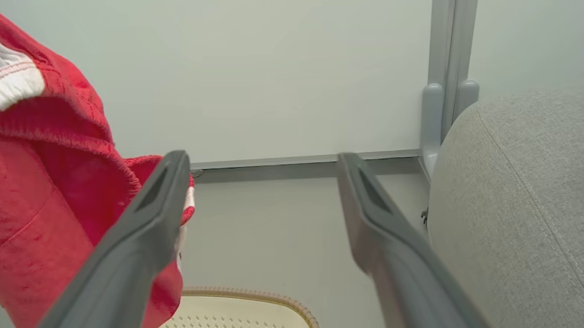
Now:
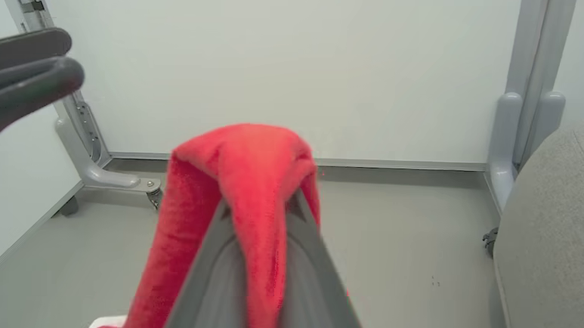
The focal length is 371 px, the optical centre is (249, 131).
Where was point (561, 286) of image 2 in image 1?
[471, 235]
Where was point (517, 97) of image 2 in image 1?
[439, 87]
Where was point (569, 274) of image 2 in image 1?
[476, 224]
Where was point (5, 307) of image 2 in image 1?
out of view
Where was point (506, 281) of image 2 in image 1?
[435, 244]
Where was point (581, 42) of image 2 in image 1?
[485, 35]
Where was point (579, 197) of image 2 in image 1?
[480, 160]
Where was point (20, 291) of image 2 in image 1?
out of view
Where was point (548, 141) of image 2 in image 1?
[458, 119]
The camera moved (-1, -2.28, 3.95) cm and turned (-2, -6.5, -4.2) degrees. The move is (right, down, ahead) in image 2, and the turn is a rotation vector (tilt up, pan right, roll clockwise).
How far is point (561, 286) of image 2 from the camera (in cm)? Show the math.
Same point in image 1: (471, 235)
Lens distortion: too large to triangulate
Depth by eye ≈ 31.1 cm
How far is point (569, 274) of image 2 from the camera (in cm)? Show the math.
Same point in image 1: (476, 224)
Lens distortion: too large to triangulate
Depth by eye ≈ 30.7 cm
